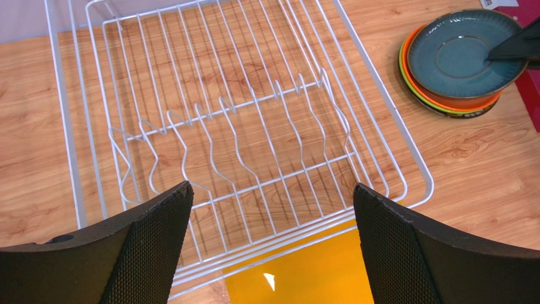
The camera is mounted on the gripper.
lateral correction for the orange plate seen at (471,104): right: 26.8 cm
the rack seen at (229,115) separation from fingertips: 25.5 cm
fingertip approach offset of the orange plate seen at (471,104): 21.0 cm
